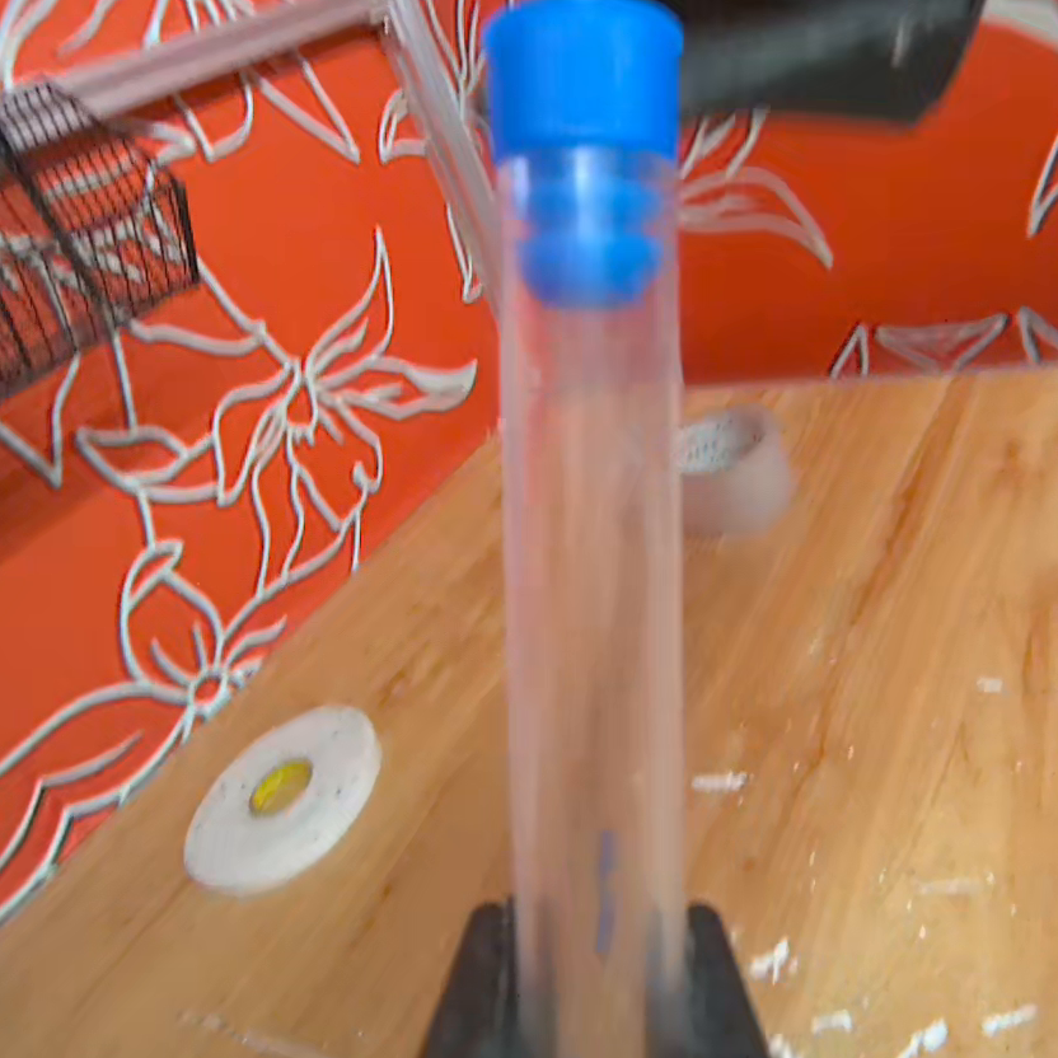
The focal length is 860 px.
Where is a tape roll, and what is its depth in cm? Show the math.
Location: (734, 466)
Endpoints: (729, 409), (741, 535)
Apparent span = sqrt((741 - 729)^2 + (535 - 409)^2) = 127 px
True span ≈ 9.3 cm
Depth = focal length * true span / apparent span = 860 * 9.3 / 127 = 63.0 cm
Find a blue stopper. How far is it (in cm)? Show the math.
Location: (547, 41)
Endpoints: (490, 76), (678, 73)
Apparent span = sqrt((678 - 490)^2 + (76 - 73)^2) = 188 px
True span ≈ 1.6 cm
Depth = focal length * true span / apparent span = 860 * 1.6 / 188 = 7.3 cm
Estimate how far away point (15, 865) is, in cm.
57.4
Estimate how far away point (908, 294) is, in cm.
74.1
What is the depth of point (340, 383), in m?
0.79
